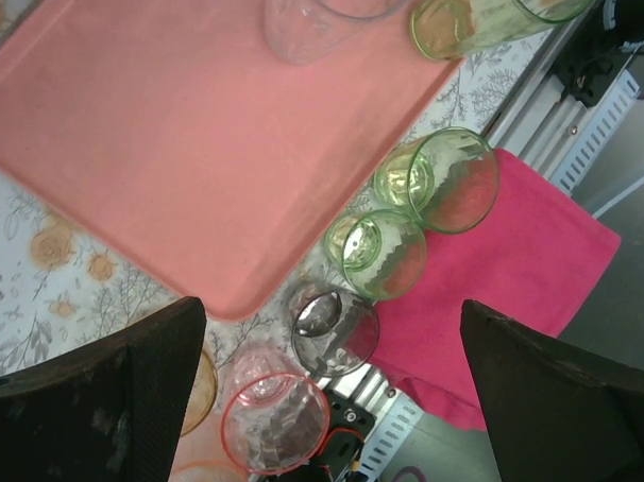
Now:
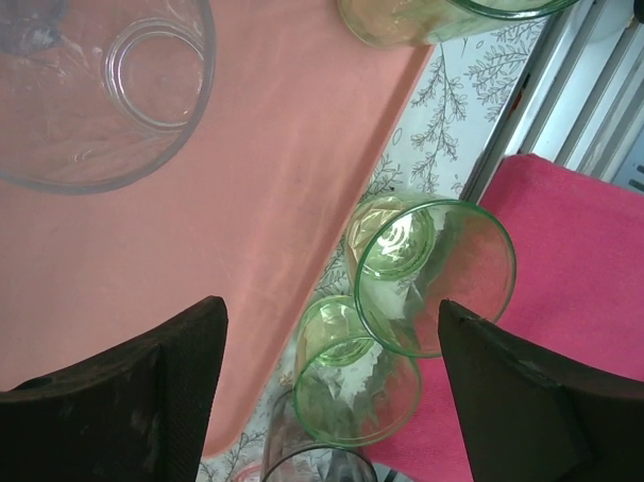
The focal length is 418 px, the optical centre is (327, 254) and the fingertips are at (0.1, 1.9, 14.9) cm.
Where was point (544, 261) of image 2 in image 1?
[501, 220]
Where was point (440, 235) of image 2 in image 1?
[439, 186]
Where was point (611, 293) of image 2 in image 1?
[537, 252]
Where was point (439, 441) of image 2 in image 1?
[414, 337]
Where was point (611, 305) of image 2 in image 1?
[536, 260]
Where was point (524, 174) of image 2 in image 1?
[499, 157]
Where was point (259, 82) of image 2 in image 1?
[353, 51]
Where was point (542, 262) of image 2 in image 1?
[499, 220]
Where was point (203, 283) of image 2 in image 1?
[272, 174]
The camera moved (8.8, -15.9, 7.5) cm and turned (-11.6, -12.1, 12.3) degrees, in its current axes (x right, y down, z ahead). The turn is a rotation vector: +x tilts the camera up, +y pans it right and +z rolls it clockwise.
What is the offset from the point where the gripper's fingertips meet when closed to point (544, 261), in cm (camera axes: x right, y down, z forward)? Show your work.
In image 1: (501, 220)
Lens distortion: small
With the camera's turn undone = (501, 220) rotated by (11.6, 12.1, -12.3) degrees = (605, 68)
Shift in y = 68 - 261 = -193 px
Pixels from centre = 68 - 254 = -186 px
Depth = (focal length * move down - pixels from centre * move ahead) / shift = (418 * (-15.9) - (-186) * 7.5) / (-193) = (-6646.2 - (-1395)) / (-193) = -5251.2 / (-193) = 27.2 cm
Right of the camera: about 14.3 cm
Down from the camera: about 0.5 cm
From the fingertips = (right, down, depth) - fingertips = (14.3, 0.5, 27.2) - (0.1, 1.9, 14.9) = (14.2, -1.4, 12.3) cm
Is that point where the fingertips would close? no
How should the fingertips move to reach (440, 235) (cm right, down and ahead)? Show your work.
In image 1: (439, 186)
Lens distortion: small
With the camera's turn undone = (439, 186) rotated by (11.6, 12.1, -12.3) degrees = (521, 48)
Shift in y = 48 - 235 = -187 px
Pixels from centre = 48 - 254 = -206 px
Depth = (focal length * move down - pixels from centre * move ahead) / shift = (418 * (-15.9) - (-206) * 7.5) / (-187) = (-6646.2 - (-1545)) / (-187) = -5101.2 / (-187) = 27.3 cm
Right of the camera = (x - centre x) * depth / focal length = (440 - 327) * 27.3 / 418 = 7.4 cm
Down from the camera = (y - centre y) * depth / focal length = (235 - 254) * 27.3 / 418 = -1.2 cm
From the fingertips = (right, down, depth) - fingertips = (7.4, -1.2, 27.3) - (0.1, 1.9, 14.9) = (7.3, -3.1, 12.4) cm
Is that point where the fingertips would close? no
